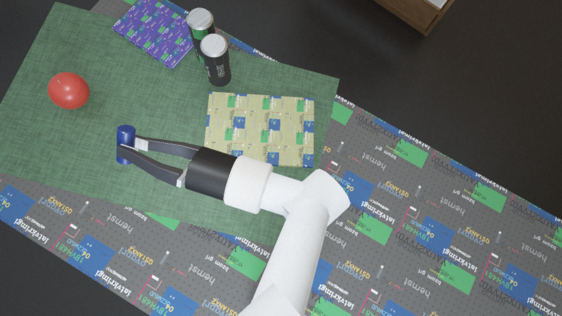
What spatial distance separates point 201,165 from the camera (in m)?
0.48

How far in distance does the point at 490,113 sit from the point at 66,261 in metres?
1.89

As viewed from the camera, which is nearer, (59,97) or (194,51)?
(59,97)

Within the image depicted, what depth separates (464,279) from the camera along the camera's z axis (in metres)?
0.74

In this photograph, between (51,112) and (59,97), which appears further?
(51,112)

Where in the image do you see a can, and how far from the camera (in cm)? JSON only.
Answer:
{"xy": [199, 27], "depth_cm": 70.7}

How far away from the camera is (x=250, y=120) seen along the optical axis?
31.21 inches

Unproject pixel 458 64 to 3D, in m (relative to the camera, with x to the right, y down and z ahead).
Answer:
(0.924, -0.487, 1.867)

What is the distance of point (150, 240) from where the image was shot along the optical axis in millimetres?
719

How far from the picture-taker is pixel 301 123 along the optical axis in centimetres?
79.9

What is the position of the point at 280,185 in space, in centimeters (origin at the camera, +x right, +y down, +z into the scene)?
(0.0, 3.7, 48.6)

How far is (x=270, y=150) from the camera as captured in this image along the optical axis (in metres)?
0.78

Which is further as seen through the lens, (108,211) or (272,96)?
(272,96)

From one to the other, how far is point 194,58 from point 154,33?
110 millimetres

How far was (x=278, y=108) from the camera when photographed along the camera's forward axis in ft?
2.64

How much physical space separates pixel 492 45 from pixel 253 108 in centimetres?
170.2

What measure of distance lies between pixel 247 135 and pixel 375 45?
132.8cm

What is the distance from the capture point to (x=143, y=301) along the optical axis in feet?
2.26

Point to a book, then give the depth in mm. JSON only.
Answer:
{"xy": [262, 128], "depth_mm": 790}
